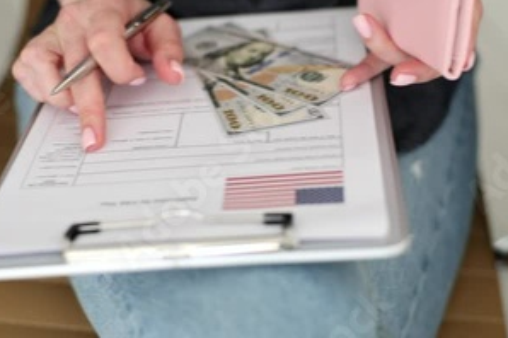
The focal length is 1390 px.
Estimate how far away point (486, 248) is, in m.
1.00
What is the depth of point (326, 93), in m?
0.85
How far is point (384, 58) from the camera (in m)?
0.84
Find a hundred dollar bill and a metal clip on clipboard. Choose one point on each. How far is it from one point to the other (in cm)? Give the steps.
Hundred dollar bill: at (265, 64), depth ≈ 88.8 cm
Metal clip on clipboard: at (183, 246), depth ≈ 72.6 cm
Gap across the image ≈ 11.1 cm
Depth gap = 88.8 - 72.6 = 16.2 cm
Straight-line distance = sqrt(gap across the image^2 + depth gap^2) = sqrt(11.1^2 + 16.2^2) = 19.6 cm
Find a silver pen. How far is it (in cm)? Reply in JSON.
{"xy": [127, 34], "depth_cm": 87.1}
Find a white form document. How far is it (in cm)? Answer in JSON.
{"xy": [205, 163], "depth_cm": 79.7}
